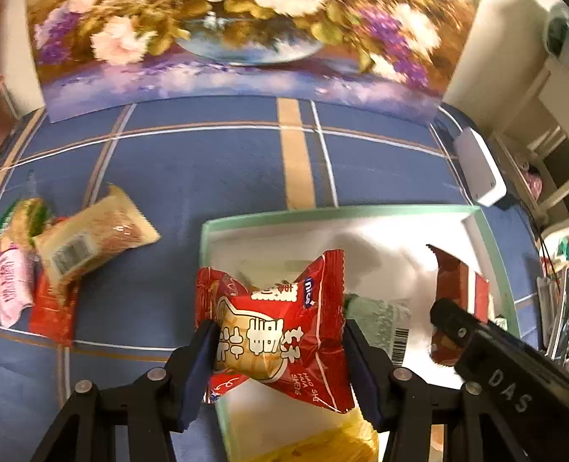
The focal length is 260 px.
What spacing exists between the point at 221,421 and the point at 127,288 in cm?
12.5

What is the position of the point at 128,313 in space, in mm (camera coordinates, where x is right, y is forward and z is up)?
(-122, 166, -61)

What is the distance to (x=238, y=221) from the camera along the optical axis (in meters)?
0.184

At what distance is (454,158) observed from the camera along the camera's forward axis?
1.056 ft

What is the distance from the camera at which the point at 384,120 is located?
325mm

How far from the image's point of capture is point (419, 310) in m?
0.200

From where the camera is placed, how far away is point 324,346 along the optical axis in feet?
0.306

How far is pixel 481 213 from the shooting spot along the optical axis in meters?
0.235

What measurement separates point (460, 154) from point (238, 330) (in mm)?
399

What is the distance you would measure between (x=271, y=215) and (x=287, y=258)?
38 mm

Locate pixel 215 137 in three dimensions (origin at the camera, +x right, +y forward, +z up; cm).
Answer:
(-7.3, 25.9, 10.2)

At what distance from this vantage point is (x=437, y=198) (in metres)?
0.271

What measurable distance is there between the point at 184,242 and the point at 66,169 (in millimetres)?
198

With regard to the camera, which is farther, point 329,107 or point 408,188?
point 329,107

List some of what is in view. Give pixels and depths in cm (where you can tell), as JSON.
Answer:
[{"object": "bright red snack packet", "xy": [277, 327], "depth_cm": 9.5}, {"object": "flower painting", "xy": [235, 33]}, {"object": "blue checked cloth", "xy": [215, 167], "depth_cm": 24.0}]

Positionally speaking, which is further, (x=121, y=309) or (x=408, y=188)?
(x=408, y=188)

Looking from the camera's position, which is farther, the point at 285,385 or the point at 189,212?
the point at 189,212

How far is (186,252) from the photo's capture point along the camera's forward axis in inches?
7.74
